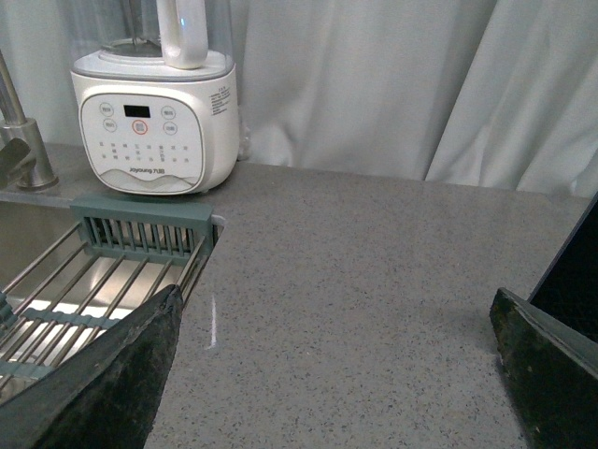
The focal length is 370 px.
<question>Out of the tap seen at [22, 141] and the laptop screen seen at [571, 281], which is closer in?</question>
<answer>The laptop screen.</answer>
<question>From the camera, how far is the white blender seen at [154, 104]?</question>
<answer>17.4 inches.</answer>
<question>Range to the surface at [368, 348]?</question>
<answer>13.5 inches.</answer>
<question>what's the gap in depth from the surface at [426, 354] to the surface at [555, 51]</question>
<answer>8.1 inches.</answer>
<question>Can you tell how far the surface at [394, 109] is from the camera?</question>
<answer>23.0 inches.</answer>
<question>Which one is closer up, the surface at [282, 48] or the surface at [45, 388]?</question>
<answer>The surface at [45, 388].</answer>
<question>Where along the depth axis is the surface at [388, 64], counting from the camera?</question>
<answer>21.5 inches.</answer>
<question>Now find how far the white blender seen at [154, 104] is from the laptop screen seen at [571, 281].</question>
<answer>17.9 inches.</answer>
